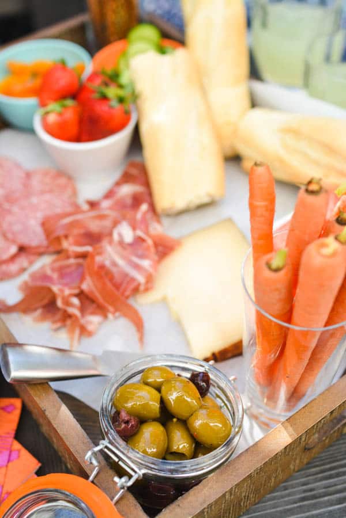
The whole carrot @ (275, 307) or the white ceramic bowl @ (89, 152), which one's closer? Answer in a sentence.
Answer:
The whole carrot is nearer the lens.
Verify: the baguette loaf @ (176, 132) has smaller depth from the camera than the glass jar of olives @ (173, 419). Reply YES or NO.
Answer:
NO.
depth of the wedge of hard cheese @ (205, 289)
Answer in a sentence.
Answer:
The depth is 65.2 centimeters.
What distance separates the wedge of hard cheese @ (205, 289) from the baguette loaf @ (176, 132)? Answer in a sentence.
Answer:
My estimate is 16.5 centimeters.
